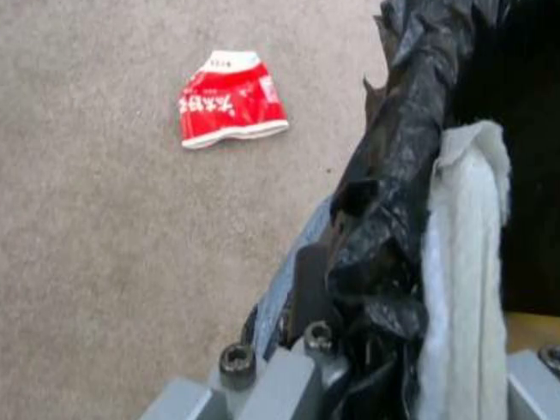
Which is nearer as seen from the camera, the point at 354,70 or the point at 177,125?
the point at 177,125

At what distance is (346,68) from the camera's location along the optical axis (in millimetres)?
813

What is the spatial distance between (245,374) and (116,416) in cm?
37.8

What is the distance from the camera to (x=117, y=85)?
25.65 inches

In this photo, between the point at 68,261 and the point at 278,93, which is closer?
the point at 68,261

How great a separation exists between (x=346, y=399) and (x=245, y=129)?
55.9cm

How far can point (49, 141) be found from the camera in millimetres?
574

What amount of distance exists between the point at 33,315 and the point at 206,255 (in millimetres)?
183

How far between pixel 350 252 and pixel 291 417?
3.2cm

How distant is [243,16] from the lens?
32.17 inches

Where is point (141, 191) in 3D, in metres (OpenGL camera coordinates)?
(-0.175, 0.017, -0.562)

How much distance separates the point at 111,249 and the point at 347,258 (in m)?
0.47

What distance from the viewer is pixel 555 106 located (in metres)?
0.16

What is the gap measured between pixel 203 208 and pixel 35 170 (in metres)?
0.20

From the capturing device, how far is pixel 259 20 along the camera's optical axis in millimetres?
823

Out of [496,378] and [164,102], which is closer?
[496,378]

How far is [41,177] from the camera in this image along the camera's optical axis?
0.55 metres

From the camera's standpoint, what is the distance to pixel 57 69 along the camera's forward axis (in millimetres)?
642

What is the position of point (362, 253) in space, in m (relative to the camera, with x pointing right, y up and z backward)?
(0.019, -0.007, -0.095)

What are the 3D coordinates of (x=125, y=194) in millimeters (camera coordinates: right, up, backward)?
(-192, 14, -556)

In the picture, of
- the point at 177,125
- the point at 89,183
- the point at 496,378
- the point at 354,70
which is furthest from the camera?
the point at 354,70

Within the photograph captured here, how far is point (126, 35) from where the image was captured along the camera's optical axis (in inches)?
28.06

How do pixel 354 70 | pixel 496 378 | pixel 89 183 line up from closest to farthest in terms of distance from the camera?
pixel 496 378, pixel 89 183, pixel 354 70
